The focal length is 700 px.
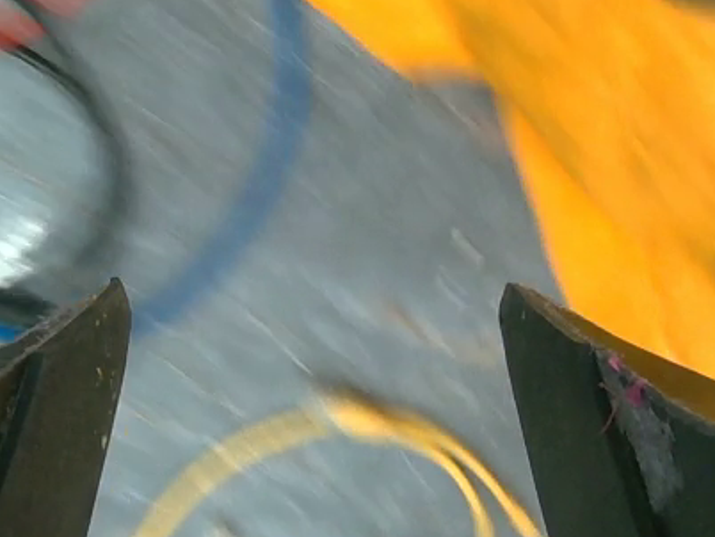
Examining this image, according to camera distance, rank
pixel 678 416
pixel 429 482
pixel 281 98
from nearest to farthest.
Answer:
pixel 678 416 < pixel 281 98 < pixel 429 482

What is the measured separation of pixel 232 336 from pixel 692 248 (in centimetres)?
20.2

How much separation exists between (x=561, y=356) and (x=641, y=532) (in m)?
0.032

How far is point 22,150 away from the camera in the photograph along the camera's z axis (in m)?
0.265

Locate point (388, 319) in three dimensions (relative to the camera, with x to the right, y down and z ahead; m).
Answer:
(0.015, 0.024, 0.341)

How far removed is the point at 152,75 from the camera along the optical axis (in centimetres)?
27.0

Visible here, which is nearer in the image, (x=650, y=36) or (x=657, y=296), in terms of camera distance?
(x=650, y=36)

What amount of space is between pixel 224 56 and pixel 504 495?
27.7cm

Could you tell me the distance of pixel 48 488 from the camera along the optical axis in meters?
0.107

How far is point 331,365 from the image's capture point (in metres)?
0.339

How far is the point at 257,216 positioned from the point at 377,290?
70 millimetres

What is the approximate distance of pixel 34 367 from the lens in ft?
0.332

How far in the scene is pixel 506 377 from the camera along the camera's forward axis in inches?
14.74

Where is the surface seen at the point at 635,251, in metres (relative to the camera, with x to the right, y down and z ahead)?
(0.135, -0.009, 0.345)

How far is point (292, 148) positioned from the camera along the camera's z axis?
0.299 meters

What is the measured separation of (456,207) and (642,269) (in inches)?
3.89

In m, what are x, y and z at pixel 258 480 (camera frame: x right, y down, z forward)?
(-0.049, 0.103, 0.347)

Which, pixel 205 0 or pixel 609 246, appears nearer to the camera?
pixel 205 0

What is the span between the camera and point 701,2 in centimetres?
19.5

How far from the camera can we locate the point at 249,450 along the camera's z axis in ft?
1.115

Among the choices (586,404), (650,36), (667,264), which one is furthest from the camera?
(667,264)

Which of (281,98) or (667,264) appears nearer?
(281,98)

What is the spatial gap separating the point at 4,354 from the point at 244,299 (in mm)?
210
